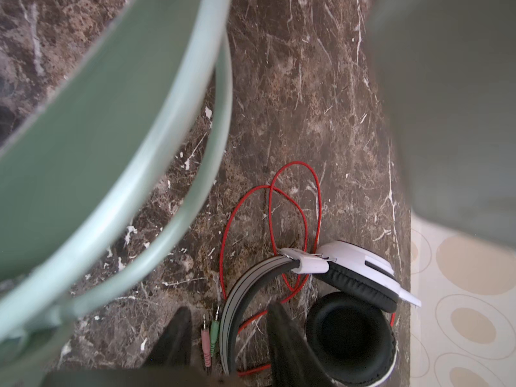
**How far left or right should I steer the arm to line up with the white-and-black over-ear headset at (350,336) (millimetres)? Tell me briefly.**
Should be 146 mm to the right.

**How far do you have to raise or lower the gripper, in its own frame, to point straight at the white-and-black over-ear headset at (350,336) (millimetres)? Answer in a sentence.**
You'd move 176 mm down.

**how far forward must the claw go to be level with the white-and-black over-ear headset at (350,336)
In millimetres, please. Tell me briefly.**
Around 96 mm forward.

